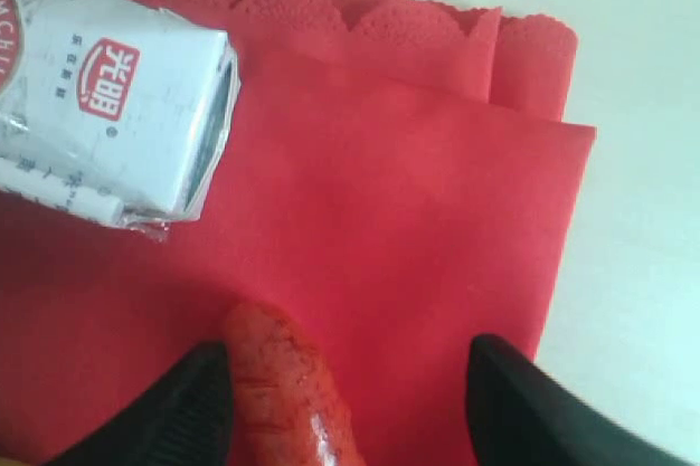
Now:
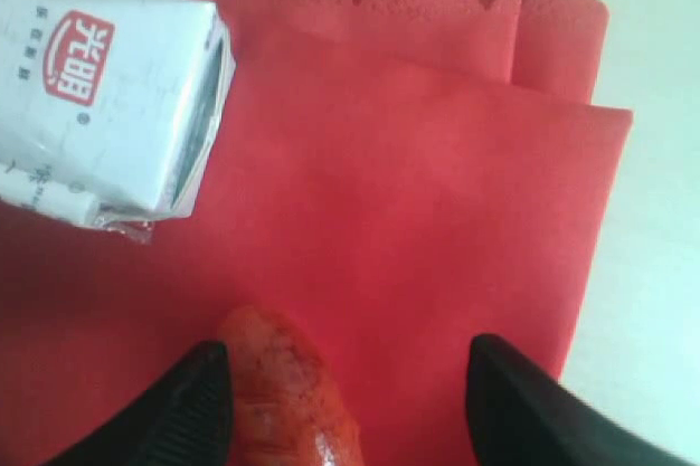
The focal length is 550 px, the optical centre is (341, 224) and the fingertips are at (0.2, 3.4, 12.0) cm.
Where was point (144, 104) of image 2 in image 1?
[164, 119]
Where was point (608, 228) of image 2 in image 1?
[577, 233]
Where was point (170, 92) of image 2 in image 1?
[186, 109]
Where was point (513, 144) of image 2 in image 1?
[490, 156]
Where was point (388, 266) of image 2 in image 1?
[378, 265]
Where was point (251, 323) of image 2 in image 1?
[253, 316]
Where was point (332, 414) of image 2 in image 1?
[327, 397]
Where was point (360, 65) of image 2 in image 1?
[353, 84]
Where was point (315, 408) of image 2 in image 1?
[311, 392]
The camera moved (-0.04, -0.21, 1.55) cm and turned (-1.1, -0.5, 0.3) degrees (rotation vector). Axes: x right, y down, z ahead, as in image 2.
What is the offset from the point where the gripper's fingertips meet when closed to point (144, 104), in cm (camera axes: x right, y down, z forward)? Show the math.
In image 1: (164, 119)
Lens distortion: small
Corrected for the turn = (164, 119) rotated by (1.1, 0.5, -0.3) degrees = (168, 109)
Parallax in x = 168 - 144 = 24 px
Pixels from centre = 168 - 341 = -173 px
Depth = (focal length · move right - pixels from centre · move ahead) / parallax = (550 · (-0.04) - (-173) · 1.55) / 24 = (-22 - (-268.15)) / 24 = 246.15 / 24 = 10.3 cm
Right of the camera = (x - centre x) · depth / focal length = (144 - 341) · 10.3 / 550 = -3.7 cm
Down from the camera = (y - centre y) · depth / focal length = (104 - 224) · 10.3 / 550 = -2.2 cm
Offset = (right, down, depth) - fingertips = (-3.7, -2.2, 10.3) - (0.2, 3.4, 12.0) = (-3.9, -5.6, -1.7) cm
Is that point where the fingertips would close? no
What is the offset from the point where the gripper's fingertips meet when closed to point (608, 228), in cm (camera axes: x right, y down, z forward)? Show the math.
In image 1: (577, 233)
Lens distortion: small
Corrected for the turn = (577, 233) rotated by (1.1, 0.5, -0.3) degrees = (583, 221)
Parallax in x = 583 - 608 = -25 px
Pixels from centre = 583 - 341 = 242 px
Depth = (focal length · move right - pixels from centre · move ahead) / parallax = (550 · (-0.04) - 242 · 1.55) / (-25) = (-22 - 375.1) / (-25) = -397.1 / (-25) = 15.9 cm
Right of the camera = (x - centre x) · depth / focal length = (608 - 341) · 15.9 / 550 = 7.7 cm
Down from the camera = (y - centre y) · depth / focal length = (228 - 224) · 15.9 / 550 = 0.1 cm
Offset = (right, down, depth) - fingertips = (7.7, 0.1, 15.9) - (0.2, 3.4, 12.0) = (7.5, -3.3, 3.9) cm
Is that point where the fingertips would close? no
